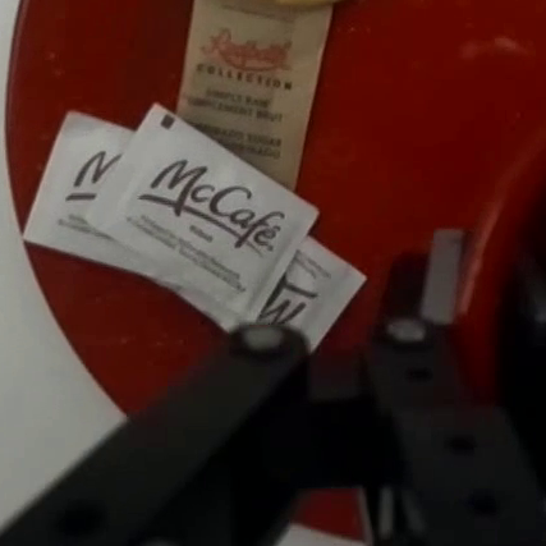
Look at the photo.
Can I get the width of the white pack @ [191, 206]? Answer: About 6.0 cm.
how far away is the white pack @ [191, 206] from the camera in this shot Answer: Estimated at 28.7 cm.
